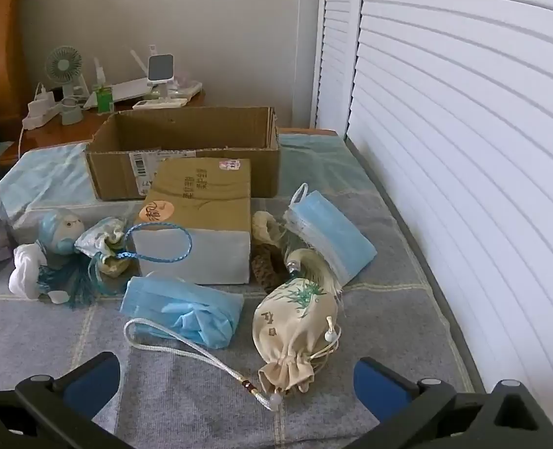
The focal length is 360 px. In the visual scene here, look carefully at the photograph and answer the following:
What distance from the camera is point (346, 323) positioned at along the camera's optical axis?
28.0cm

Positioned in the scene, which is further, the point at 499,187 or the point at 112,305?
the point at 112,305

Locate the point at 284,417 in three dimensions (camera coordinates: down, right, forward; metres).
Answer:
(0.125, 0.007, 0.213)

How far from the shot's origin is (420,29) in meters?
0.347

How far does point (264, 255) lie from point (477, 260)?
0.607ft

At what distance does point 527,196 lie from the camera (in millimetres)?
216

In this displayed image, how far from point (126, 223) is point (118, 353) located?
0.571 feet

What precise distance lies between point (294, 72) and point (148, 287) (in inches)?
38.44

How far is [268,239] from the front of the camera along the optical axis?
32.6cm

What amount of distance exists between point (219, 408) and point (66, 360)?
129mm

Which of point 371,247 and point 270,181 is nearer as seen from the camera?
point 371,247

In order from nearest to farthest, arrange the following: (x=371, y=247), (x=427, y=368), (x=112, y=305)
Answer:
(x=427, y=368)
(x=112, y=305)
(x=371, y=247)

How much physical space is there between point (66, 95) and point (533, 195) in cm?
98.7

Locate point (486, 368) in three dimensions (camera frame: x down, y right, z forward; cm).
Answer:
(11.0, 17.6, 24.5)

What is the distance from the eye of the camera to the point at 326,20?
0.896m

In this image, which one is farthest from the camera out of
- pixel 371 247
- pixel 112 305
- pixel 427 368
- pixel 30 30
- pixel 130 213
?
pixel 30 30

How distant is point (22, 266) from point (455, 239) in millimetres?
392

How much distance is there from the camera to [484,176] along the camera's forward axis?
0.268 m

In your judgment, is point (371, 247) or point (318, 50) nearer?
point (371, 247)

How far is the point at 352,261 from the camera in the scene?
31.7 centimetres

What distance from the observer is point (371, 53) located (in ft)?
1.661

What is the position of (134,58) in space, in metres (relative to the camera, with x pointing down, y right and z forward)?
(-0.526, -0.417, 0.975)

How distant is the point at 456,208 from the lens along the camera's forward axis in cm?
31.3
